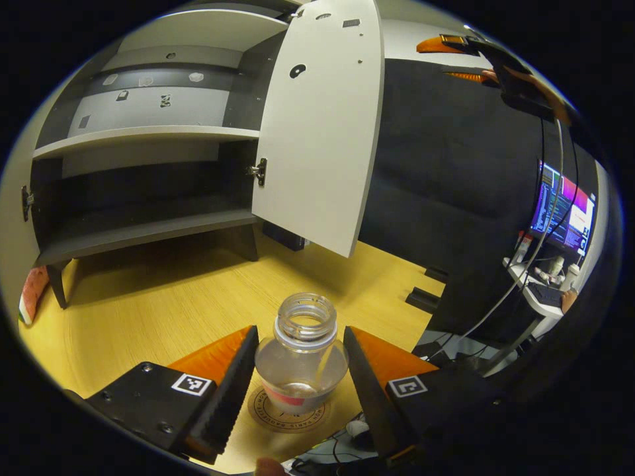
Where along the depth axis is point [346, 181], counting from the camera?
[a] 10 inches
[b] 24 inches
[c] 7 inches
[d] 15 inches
a

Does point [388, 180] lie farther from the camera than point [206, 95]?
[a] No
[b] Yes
b

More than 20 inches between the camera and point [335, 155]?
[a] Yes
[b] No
b

